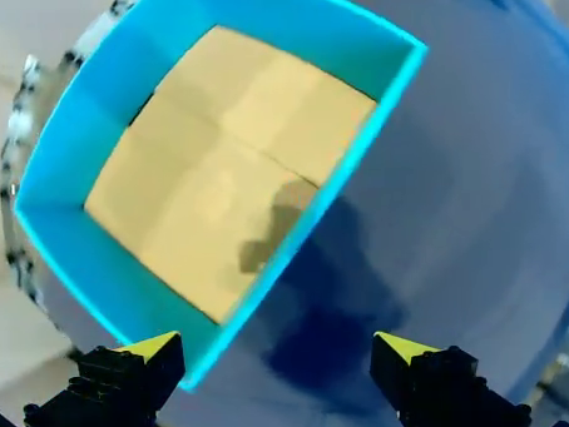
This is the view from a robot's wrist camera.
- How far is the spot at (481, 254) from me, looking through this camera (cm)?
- About 30.8 cm from the camera.
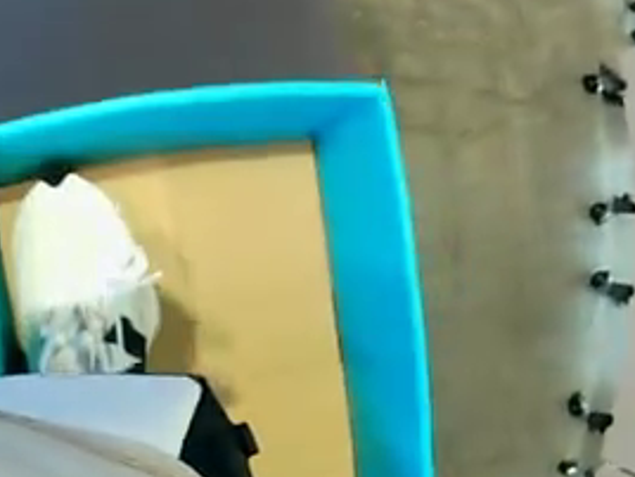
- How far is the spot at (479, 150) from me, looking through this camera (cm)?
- About 151.0 cm from the camera.
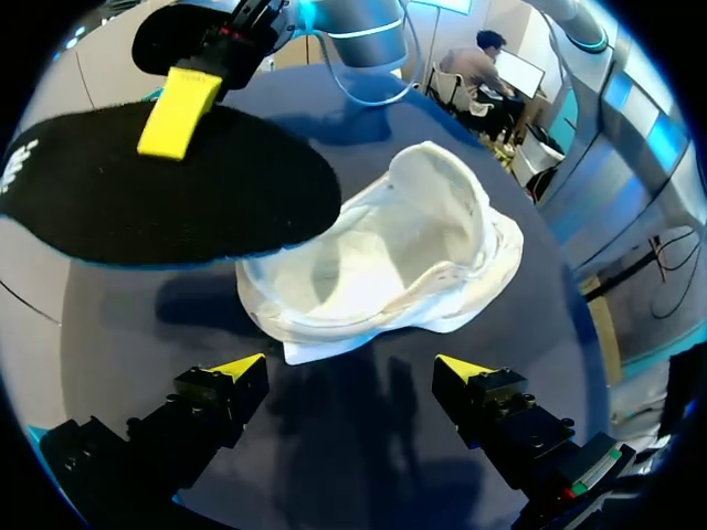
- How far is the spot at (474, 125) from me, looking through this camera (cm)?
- About 162.2 cm from the camera.
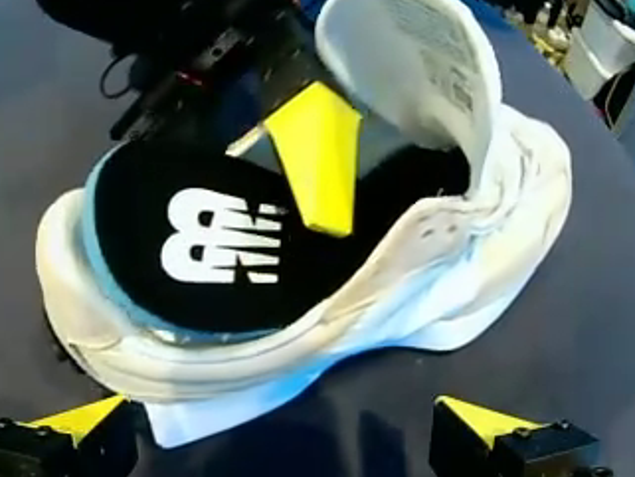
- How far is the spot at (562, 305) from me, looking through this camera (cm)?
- About 23.5 cm from the camera.
